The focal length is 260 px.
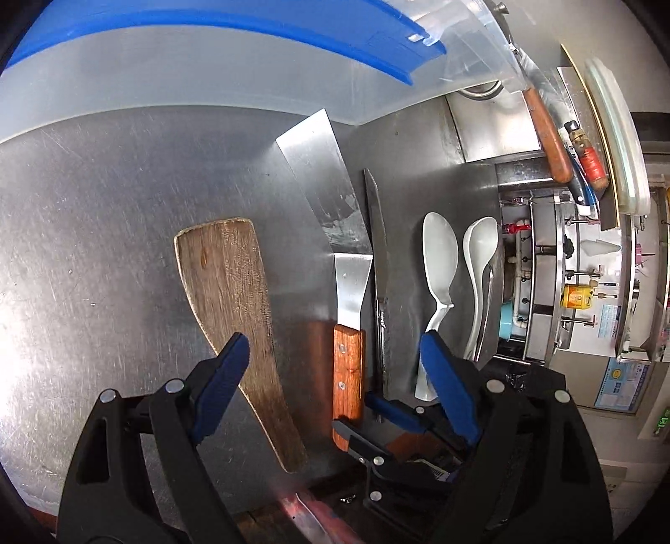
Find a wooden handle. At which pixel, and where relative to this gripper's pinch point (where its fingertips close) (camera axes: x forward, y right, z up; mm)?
(347, 368), offset (62, 10, -44)

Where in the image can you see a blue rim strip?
[209,15]

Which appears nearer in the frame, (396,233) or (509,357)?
(396,233)

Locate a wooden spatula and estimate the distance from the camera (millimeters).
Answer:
[235, 301], 147 millimeters

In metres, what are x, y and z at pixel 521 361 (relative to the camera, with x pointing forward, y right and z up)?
(1.562, 1.478, -0.736)

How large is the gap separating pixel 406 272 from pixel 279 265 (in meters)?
0.133

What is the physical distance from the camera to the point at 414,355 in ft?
0.871

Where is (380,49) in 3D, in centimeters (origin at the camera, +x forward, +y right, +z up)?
(7.9, 1.9, 9.4)

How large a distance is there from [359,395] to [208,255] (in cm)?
15.6

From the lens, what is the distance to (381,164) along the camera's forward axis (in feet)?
0.749

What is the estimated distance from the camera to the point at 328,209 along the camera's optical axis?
184 mm

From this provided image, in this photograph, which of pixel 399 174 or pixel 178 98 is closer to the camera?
pixel 178 98

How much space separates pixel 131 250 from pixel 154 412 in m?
0.111

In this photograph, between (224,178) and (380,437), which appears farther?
(380,437)

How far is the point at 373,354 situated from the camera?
0.762 ft

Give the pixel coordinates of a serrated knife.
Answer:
(377,268)

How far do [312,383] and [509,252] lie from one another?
2.205 meters

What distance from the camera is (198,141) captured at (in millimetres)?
139

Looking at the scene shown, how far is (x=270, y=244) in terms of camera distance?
172 mm

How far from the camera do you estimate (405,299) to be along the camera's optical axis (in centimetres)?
25.2

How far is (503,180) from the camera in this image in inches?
15.78
